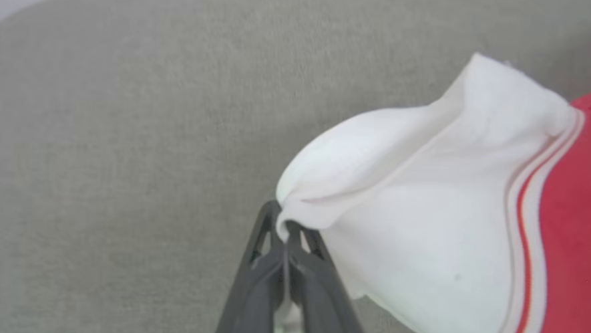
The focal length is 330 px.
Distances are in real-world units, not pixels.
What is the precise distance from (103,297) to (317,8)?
0.269 meters

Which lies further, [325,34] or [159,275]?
[325,34]

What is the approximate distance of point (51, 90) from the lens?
0.845 ft

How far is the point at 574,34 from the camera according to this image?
0.863ft

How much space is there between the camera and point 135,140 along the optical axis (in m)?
0.236

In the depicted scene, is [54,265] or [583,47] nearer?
[54,265]

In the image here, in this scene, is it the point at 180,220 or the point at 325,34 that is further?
the point at 325,34

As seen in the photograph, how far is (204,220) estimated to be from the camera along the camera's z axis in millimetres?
212

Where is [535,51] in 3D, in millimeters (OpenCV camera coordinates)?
(188, -91, 255)

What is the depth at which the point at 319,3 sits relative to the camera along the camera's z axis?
0.918 ft

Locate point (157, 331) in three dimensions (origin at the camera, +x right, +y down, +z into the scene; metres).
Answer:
(-0.083, 0.098, 0.193)

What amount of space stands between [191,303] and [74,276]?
0.081 metres

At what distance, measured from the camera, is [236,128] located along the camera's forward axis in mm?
235

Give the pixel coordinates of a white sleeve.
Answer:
(429,229)

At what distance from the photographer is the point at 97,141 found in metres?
0.238

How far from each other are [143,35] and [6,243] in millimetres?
188

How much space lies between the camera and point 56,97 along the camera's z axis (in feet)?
0.836

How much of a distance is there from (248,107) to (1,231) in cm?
19.6
